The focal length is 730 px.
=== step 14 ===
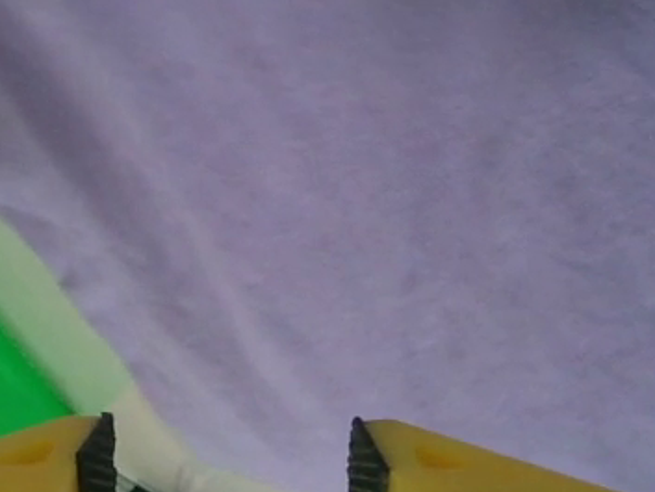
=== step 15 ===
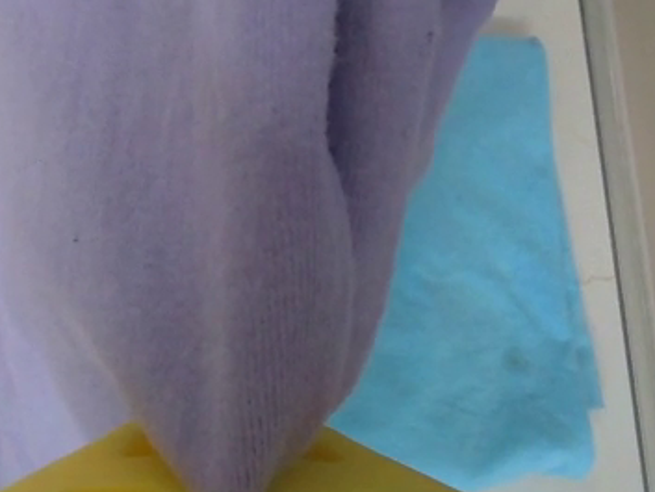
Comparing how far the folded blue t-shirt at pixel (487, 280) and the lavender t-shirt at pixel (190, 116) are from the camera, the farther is the folded blue t-shirt.
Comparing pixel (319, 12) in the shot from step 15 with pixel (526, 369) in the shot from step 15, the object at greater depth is pixel (526, 369) in the shot from step 15.
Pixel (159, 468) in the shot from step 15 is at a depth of 74 mm.
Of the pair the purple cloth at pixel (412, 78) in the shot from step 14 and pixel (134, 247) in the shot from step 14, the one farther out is pixel (134, 247) in the shot from step 14.
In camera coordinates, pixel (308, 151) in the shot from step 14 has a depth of 183 mm.
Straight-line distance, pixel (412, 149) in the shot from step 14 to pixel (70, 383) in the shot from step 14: 446 mm.
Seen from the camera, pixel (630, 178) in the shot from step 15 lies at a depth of 394 mm.
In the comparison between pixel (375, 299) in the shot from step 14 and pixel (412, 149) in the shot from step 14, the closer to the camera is pixel (412, 149) in the shot from step 14.
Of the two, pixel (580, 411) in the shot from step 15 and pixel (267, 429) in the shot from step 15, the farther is pixel (580, 411) in the shot from step 15.
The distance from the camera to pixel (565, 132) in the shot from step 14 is 139 mm.
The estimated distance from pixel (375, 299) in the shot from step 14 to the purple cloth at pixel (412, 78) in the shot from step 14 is 76 mm.
